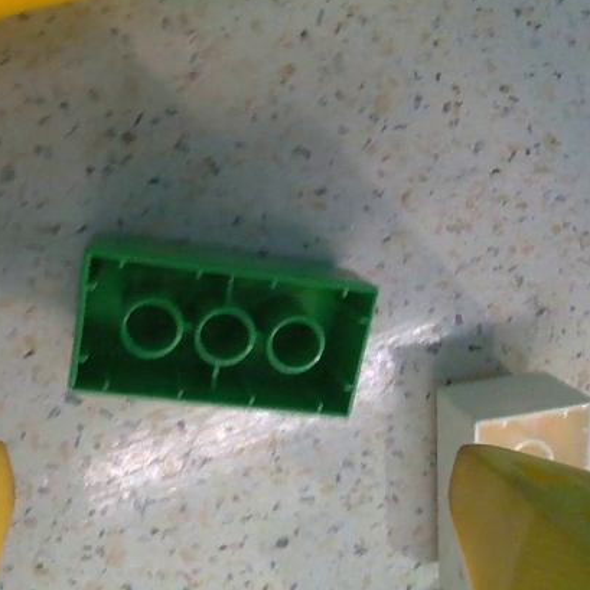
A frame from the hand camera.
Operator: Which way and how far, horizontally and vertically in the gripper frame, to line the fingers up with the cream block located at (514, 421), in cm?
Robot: It's 6.9 centimeters to the right and 2.2 centimeters down in the gripper's frame.
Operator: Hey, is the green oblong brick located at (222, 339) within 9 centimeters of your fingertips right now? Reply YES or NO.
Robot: YES
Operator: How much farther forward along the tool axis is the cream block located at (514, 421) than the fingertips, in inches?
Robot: The cream block located at (514, 421): 1.5 inches.
